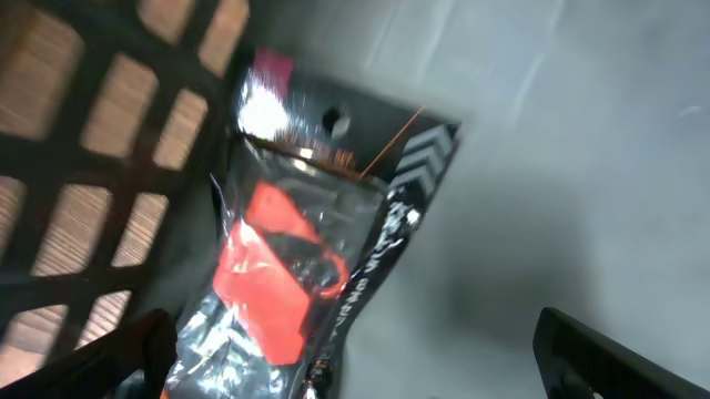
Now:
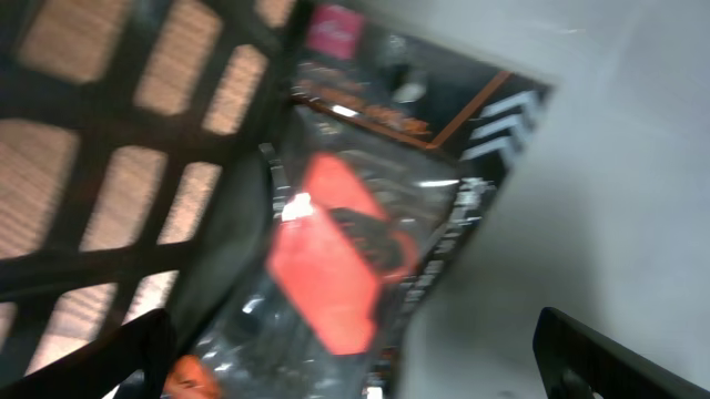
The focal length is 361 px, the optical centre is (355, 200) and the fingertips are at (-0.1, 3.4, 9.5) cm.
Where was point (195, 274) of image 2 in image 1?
[150, 293]
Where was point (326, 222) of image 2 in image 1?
[264, 245]
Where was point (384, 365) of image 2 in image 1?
[317, 373]
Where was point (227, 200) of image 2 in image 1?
[181, 225]
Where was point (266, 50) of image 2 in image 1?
[209, 93]
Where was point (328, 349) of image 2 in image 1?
[265, 360]
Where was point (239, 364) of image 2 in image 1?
[186, 375]
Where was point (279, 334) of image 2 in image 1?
[222, 346]
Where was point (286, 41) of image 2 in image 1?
[227, 85]
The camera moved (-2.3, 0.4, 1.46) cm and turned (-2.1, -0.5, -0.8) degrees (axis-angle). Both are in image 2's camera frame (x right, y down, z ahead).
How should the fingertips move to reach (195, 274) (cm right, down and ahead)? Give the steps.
In image 1: (150, 293)
Lens distortion: small
Without the rotation = (150, 293) rotated by (2.1, 0.5, 0.8) degrees = (155, 276)
Parallax in x = 155 − 195 = -40 px
Pixels from centre = 155 − 355 = -200 px
Depth = (focal length × move right − pixels from centre × move ahead) ÷ parallax = (361 × (-2.3) − (-200) × 1.46) ÷ (-40) = (-830.3 − (-292)) ÷ (-40) = -538.3 ÷ (-40) = 13.5 cm
Right of the camera = (x − centre x) × depth ÷ focal length = (195 − 355) × 13.5 ÷ 361 = -6.0 cm
Down from the camera = (y − centre y) × depth ÷ focal length = (274 − 200) × 13.5 ÷ 361 = 2.8 cm
From the fingertips = (right, down, depth) − fingertips = (-6.0, 2.8, 13.5) − (-0.1, 3.4, 9.5) = (-5.9, -0.6, 4.0) cm
Between the fingers? no
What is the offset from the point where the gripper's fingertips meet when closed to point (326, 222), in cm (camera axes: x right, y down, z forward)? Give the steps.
In image 1: (264, 245)
Lens distortion: small
Without the rotation = (264, 245) rotated by (2.1, 0.5, 0.8) degrees = (267, 230)
Parallax in x = 267 − 326 = -59 px
Pixels from centre = 267 − 355 = -88 px
Depth = (focal length × move right − pixels from centre × move ahead) ÷ parallax = (361 × (-2.3) − (-88) × 1.46) ÷ (-59) = (-830.3 − (-128.48)) ÷ (-59) = -701.82 ÷ (-59) = 11.9 cm
Right of the camera = (x − centre x) × depth ÷ focal length = (326 − 355) × 11.9 ÷ 361 = -1.0 cm
Down from the camera = (y − centre y) × depth ÷ focal length = (222 − 200) × 11.9 ÷ 361 = 0.7 cm
From the fingertips = (right, down, depth) − fingertips = (-1.0, 0.7, 11.9) − (-0.1, 3.4, 9.5) = (-0.9, -2.7, 2.4) cm
Between the fingers? no
